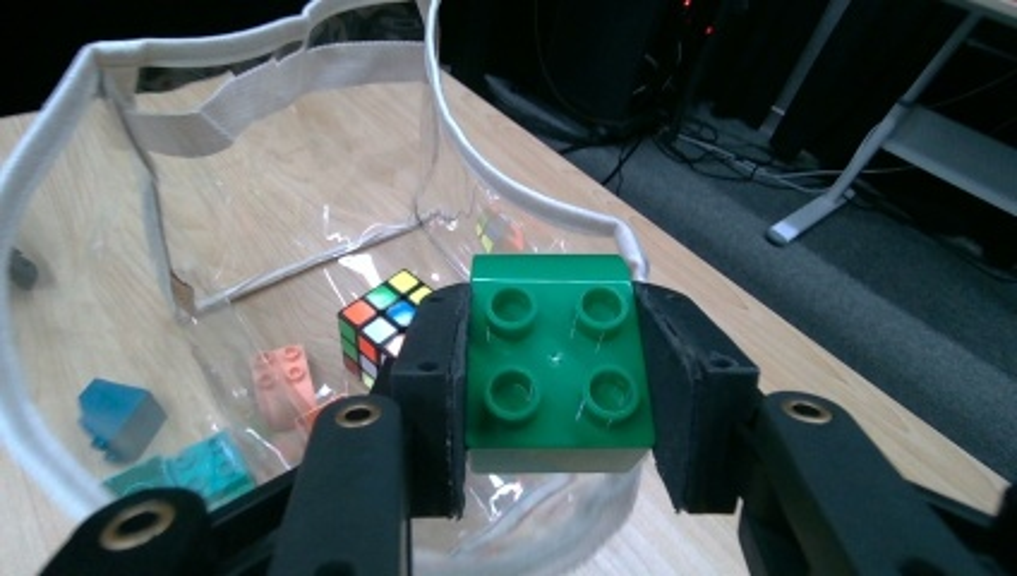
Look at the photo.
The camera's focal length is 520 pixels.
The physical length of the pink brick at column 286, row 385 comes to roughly 53 millimetres.
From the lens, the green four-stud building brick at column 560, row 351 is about 94 millimetres away.
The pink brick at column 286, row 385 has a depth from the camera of 313 millimetres.
